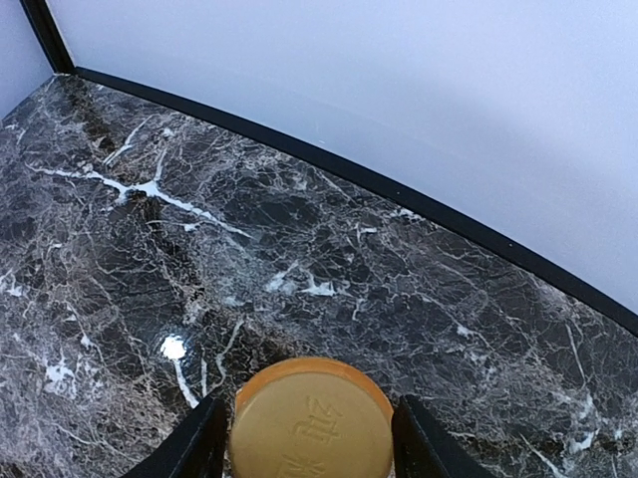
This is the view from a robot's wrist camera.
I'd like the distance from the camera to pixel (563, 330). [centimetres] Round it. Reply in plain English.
Pixel (563, 330) is at a depth of 19 centimetres.
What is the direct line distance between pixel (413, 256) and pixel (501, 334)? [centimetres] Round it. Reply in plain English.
Measured in 3D, the distance from pixel (413, 256) to pixel (501, 334) is 8 centimetres.
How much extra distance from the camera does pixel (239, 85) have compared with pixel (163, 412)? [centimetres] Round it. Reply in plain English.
Pixel (239, 85) is farther from the camera than pixel (163, 412) by 11 centimetres.
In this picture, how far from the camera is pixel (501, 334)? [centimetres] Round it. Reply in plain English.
The estimated depth of pixel (501, 334) from the camera is 20 centimetres.
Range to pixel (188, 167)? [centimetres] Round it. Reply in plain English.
The camera is separated from pixel (188, 167) by 27 centimetres.
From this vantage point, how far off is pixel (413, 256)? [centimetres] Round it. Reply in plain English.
The z-distance from the camera to pixel (413, 256) is 23 centimetres.
